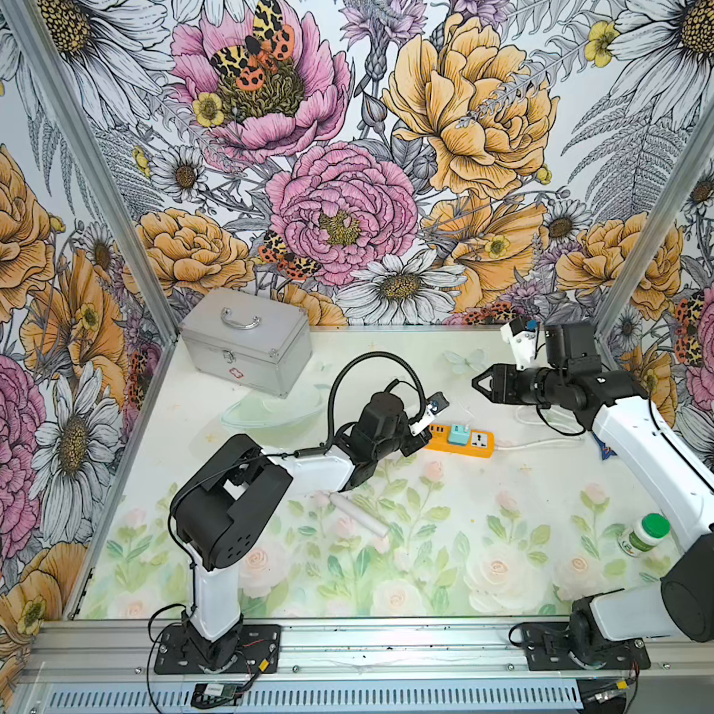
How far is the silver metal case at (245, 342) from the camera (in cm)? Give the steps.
Opposite edges: (238, 384), (252, 299)
Physical span ≈ 20.6 cm
Span in pixels = sqrt((252 - 238)^2 + (384 - 299)^2) = 86 px
Focal length ≈ 450 px
Distance from the camera = focal length * physical span / span in pixels = 450 * 20.6 / 86 = 107.8 cm
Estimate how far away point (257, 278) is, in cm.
115.2
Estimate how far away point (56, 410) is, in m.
0.82
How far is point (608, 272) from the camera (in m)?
1.15
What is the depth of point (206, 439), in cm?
102.3
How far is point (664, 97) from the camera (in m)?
0.83
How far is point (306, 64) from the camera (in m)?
0.80
